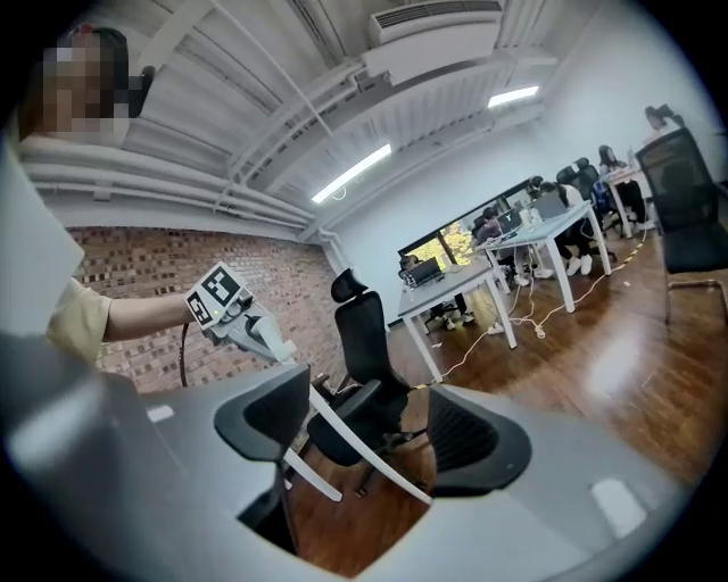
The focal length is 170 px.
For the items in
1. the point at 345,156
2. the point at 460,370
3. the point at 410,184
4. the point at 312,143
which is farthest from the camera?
the point at 410,184

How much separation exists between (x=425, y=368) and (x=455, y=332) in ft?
2.160

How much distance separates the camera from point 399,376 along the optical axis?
0.826 meters

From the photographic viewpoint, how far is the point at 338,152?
6.979 ft

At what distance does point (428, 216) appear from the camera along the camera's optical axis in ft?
10.227

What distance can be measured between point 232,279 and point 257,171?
229.0 cm

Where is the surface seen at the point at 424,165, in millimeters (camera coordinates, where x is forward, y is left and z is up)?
(2499, -1009, 2030)

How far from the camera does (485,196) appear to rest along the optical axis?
278.5 cm

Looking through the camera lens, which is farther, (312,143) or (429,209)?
(429,209)

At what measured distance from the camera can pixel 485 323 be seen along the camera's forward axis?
5.690 ft

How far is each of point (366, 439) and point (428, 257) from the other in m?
3.333

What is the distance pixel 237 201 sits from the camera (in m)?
1.452

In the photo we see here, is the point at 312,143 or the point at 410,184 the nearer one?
the point at 312,143

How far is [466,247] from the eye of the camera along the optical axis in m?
3.195

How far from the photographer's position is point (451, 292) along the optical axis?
119.1 centimetres

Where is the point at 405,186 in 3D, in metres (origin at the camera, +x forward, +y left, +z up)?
(3.099, -0.793, 1.937)

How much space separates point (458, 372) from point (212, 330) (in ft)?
5.494

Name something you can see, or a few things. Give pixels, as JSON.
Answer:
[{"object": "pole", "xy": [366, 457]}]
